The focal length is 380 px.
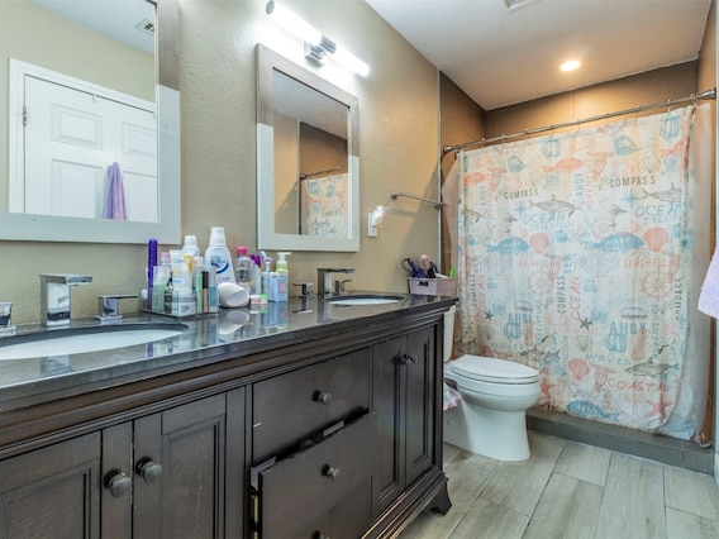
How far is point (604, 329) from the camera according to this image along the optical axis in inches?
79.0

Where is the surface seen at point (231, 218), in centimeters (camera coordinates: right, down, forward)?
(-44, -18, 133)

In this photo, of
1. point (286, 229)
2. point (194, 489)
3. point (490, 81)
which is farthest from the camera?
point (490, 81)

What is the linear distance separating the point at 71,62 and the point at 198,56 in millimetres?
357

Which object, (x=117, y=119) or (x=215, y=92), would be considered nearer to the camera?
(x=117, y=119)

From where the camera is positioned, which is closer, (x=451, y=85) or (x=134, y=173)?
(x=134, y=173)

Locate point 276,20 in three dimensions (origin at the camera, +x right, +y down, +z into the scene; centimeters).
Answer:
(-31, -95, 145)

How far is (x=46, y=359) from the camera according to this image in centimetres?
58

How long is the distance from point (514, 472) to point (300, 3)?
7.47 ft

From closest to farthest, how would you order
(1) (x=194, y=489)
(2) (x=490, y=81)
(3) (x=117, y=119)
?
(1) (x=194, y=489) < (3) (x=117, y=119) < (2) (x=490, y=81)

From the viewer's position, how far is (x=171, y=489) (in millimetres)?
660

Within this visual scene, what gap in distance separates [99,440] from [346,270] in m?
1.08

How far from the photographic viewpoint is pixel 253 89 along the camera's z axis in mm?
1392

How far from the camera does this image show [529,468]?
1768 millimetres

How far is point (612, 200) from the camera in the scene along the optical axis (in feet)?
6.47

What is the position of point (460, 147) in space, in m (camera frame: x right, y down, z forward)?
(0.67, -0.81, 2.46)

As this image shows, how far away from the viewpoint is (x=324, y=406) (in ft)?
3.13

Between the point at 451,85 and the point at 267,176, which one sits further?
the point at 451,85

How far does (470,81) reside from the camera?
2.63 meters

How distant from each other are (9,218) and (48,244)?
0.30ft

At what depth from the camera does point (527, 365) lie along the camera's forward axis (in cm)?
224

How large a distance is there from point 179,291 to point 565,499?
1.69m

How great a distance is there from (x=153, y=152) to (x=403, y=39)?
5.46 feet
